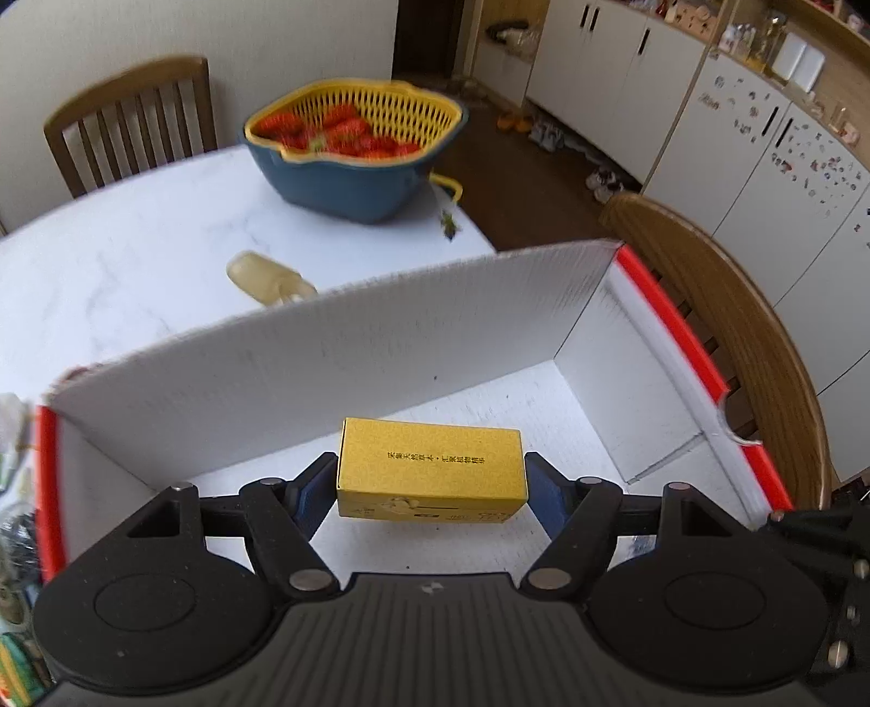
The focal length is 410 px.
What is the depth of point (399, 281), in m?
0.156
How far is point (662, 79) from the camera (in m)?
1.243
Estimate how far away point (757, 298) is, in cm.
32.1
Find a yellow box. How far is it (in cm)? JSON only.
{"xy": [397, 470], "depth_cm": 13.6}
